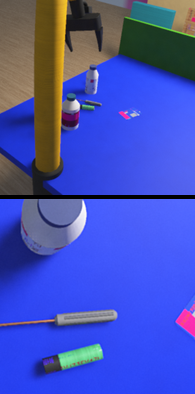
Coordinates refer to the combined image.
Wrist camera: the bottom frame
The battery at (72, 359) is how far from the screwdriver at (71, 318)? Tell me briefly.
Approximately 4.3 centimetres.

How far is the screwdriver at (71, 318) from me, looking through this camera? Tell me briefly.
33.5 centimetres from the camera.

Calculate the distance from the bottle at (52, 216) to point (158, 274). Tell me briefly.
Roughly 18.8 centimetres.

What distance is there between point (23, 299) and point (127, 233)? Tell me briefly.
Roughly 13.6 centimetres.

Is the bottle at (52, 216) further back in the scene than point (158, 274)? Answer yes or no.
No.

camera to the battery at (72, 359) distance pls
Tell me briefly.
Roughly 33.3 centimetres from the viewpoint.

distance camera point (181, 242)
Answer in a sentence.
The depth is 37.6 centimetres.

